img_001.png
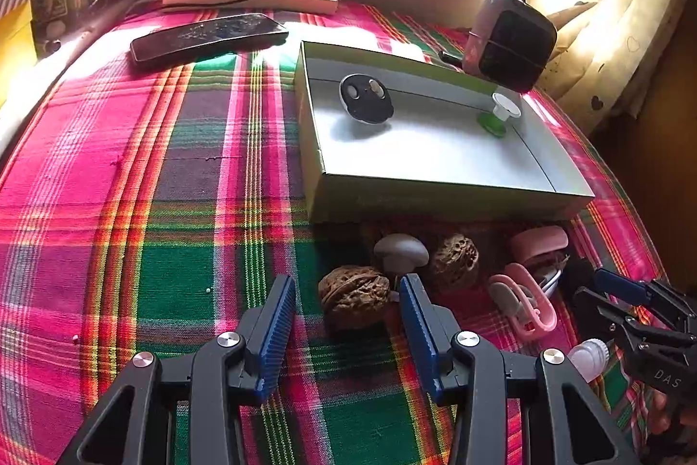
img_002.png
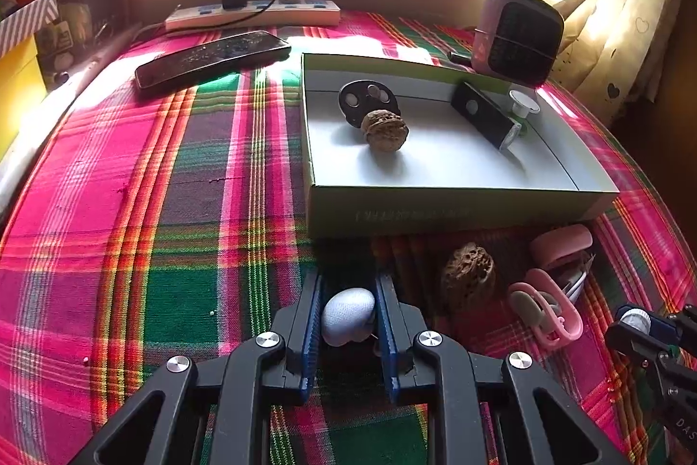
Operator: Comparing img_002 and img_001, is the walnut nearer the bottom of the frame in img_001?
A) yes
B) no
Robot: A
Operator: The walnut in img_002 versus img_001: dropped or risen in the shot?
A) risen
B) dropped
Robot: A
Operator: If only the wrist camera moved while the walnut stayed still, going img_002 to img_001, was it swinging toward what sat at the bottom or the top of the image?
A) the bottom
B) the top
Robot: B
